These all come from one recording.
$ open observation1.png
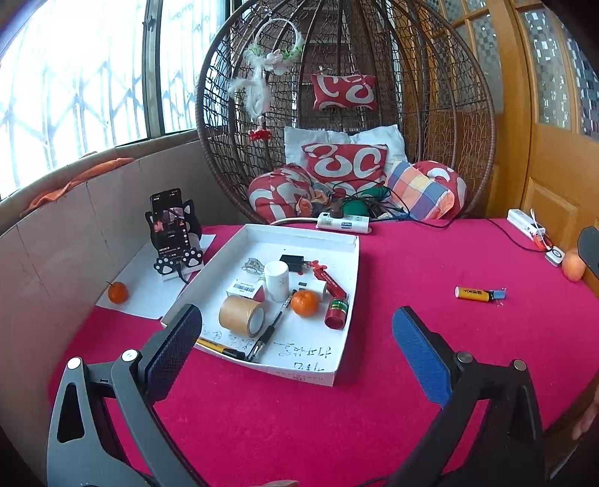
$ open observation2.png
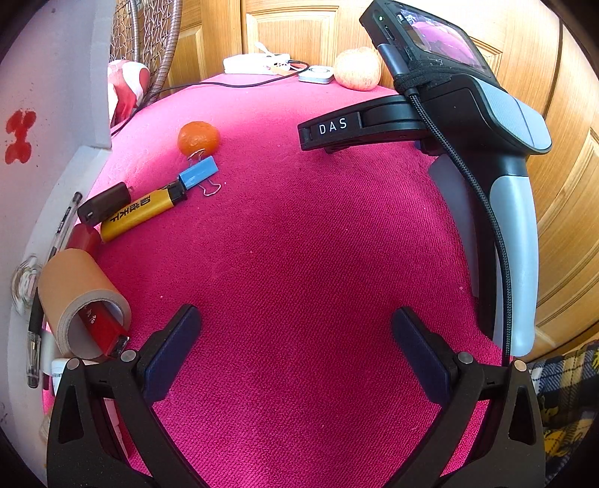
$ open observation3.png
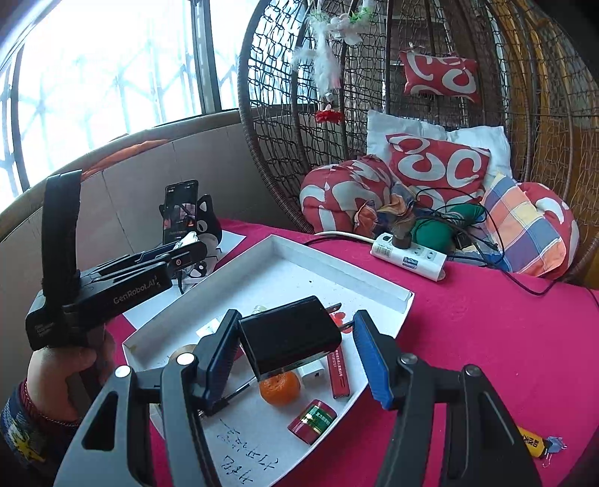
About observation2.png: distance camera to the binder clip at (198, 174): 16.7 centimeters
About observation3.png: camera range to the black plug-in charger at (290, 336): 10.0 centimeters
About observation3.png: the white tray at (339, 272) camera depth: 32.6 centimeters
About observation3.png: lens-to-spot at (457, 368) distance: 19.3 centimeters
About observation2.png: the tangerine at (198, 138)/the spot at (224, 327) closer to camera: The spot at (224, 327)
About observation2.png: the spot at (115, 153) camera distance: 22.3 centimeters
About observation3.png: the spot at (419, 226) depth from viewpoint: 45.4 centimeters
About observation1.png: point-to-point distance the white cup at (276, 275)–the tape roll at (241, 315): 7.9 centimeters
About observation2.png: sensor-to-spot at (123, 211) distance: 14.1 centimeters
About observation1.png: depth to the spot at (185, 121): 102.1 centimeters
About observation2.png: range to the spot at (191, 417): 8.0 centimeters
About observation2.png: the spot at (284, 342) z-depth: 10.6 centimeters
